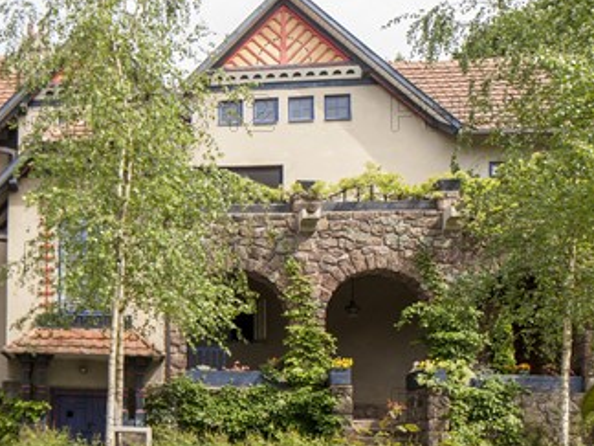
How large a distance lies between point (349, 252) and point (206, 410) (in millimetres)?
3974

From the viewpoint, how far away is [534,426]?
17.1 meters

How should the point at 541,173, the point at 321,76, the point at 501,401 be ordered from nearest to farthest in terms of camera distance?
1. the point at 541,173
2. the point at 501,401
3. the point at 321,76

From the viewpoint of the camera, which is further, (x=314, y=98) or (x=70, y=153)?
(x=314, y=98)

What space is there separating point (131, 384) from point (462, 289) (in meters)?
6.32

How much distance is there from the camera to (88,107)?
14583mm

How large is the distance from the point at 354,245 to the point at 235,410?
3809mm

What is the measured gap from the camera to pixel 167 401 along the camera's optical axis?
17.2 m

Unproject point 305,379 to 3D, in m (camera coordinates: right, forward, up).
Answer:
(0.14, 17.10, -2.79)

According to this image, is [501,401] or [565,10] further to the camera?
[501,401]

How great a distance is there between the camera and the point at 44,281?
56.9 ft

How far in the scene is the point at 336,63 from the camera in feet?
66.0

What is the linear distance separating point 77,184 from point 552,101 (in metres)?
7.35

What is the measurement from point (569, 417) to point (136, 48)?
9.43 metres

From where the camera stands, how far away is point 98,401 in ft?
60.3

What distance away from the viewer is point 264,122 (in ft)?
66.8

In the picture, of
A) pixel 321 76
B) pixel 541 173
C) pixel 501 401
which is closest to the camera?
pixel 541 173

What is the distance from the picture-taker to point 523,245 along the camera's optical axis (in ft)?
49.7

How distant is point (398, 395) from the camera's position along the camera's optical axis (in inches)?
750

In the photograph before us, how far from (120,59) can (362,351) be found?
8882mm

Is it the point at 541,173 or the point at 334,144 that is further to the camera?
the point at 334,144

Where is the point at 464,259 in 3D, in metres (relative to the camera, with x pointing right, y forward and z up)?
(3.08, 18.03, -0.68)

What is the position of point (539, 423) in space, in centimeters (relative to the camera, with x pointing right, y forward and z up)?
(423, 1713, -351)
